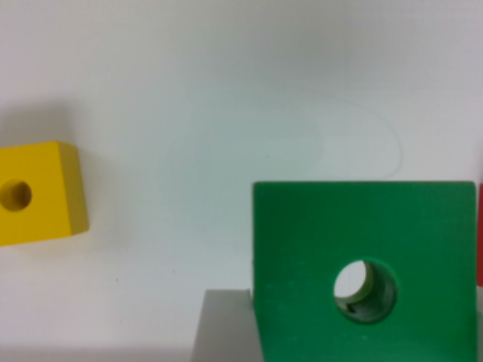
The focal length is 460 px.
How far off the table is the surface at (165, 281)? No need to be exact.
Relative to the table, the height of the surface at (165, 281) is 0 in.
